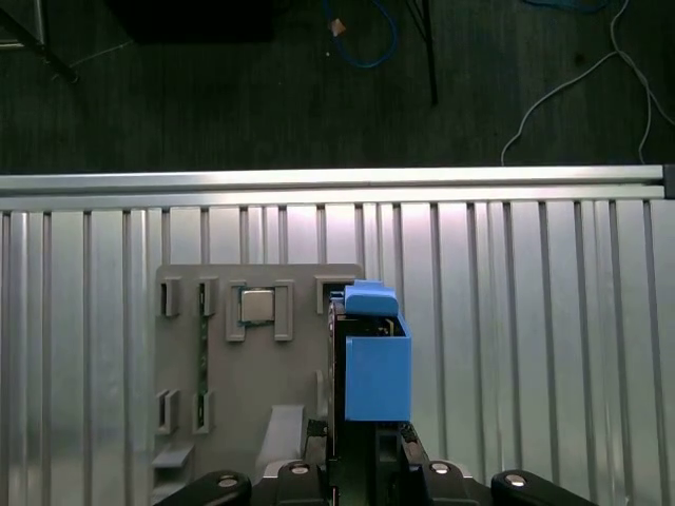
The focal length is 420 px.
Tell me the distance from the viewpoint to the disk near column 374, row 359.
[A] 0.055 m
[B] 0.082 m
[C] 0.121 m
C
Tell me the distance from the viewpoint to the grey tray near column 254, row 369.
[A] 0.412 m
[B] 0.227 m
A
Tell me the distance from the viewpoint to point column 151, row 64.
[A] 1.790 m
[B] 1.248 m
B
